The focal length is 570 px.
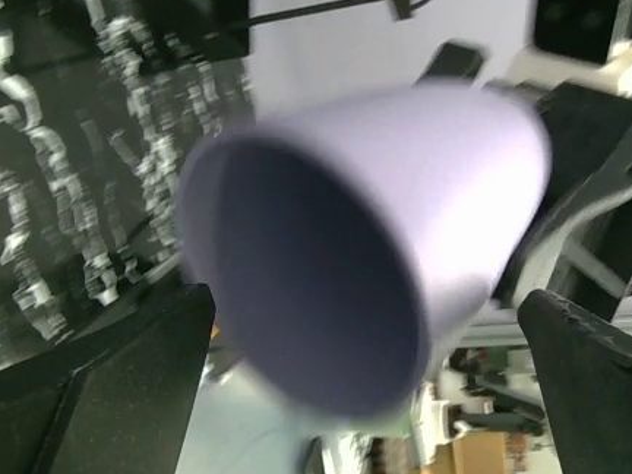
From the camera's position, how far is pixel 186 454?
1.795 feet

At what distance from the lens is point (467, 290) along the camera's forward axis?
4.92 inches

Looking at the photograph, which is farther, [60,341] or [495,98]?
[60,341]

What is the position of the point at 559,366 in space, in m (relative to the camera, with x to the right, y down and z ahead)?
(0.053, 0.028, 0.119)

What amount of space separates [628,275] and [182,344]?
0.159 m

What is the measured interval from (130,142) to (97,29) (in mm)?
96

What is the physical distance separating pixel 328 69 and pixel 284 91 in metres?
0.071

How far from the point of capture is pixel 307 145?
0.115 meters

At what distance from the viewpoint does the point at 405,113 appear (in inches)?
5.34

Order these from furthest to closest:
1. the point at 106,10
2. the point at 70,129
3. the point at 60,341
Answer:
the point at 106,10 → the point at 70,129 → the point at 60,341

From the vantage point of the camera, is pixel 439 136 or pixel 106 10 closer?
pixel 439 136

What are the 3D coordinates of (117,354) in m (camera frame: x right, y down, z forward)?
(-0.033, 0.020, 0.100)

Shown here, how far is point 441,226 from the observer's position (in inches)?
4.63

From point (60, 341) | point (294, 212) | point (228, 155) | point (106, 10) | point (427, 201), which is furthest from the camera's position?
point (106, 10)

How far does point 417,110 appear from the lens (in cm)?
13.9

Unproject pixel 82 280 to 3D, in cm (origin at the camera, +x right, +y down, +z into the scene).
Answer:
(-17.4, 3.2, 44.9)

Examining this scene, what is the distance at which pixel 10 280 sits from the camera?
1.277ft

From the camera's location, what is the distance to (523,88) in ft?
0.839

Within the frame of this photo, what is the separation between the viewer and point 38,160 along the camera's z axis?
1.379 feet

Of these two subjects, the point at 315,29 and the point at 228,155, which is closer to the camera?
the point at 228,155

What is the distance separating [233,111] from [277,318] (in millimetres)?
587

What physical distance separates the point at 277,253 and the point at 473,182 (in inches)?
2.43

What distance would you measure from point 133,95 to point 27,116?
13.0 centimetres
